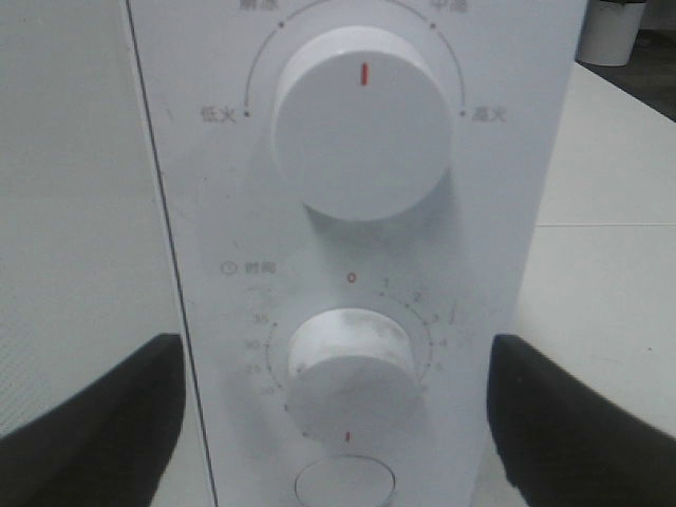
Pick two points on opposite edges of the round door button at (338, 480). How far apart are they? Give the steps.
Physical size ≈ 3.5 cm
Edge pixels: (296, 480), (394, 480)
Apparent size = 394 - 296 = 98 px
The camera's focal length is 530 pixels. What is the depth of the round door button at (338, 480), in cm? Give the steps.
Distance from the camera = focal length * physical size / apparent size = 530 * 3.5 / 98 = 18.9 cm
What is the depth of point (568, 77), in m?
0.117
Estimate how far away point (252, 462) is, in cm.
18.0
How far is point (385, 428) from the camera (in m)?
0.149
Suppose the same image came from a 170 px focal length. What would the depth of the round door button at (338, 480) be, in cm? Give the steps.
Distance from the camera = focal length * physical size / apparent size = 170 * 3.5 / 98 = 6.1 cm
